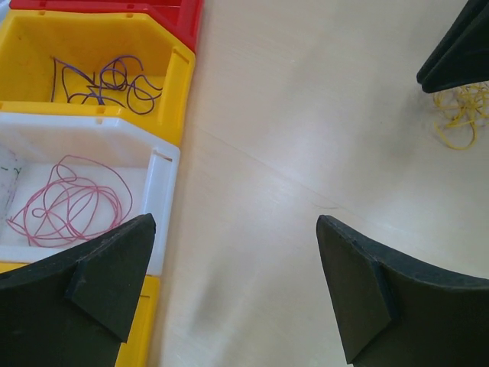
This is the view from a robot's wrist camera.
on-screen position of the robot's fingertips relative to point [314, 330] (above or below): above
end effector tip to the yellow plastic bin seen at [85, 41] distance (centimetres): 28.9
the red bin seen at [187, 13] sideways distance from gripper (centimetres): left 6.1
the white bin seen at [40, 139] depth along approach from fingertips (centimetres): 12.1
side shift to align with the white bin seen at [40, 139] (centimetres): left 18.1
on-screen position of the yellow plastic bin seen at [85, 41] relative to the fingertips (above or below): above
